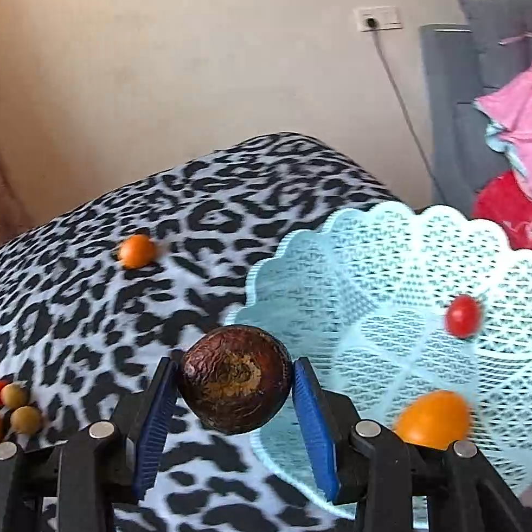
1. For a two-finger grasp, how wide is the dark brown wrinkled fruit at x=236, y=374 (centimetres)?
Approximately 4.0 centimetres
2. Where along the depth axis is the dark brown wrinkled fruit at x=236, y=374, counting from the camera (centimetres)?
Approximately 11.0 centimetres
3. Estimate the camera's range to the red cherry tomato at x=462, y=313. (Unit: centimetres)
Approximately 18.0 centimetres
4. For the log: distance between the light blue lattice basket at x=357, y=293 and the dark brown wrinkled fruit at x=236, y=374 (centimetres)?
Approximately 16.2 centimetres
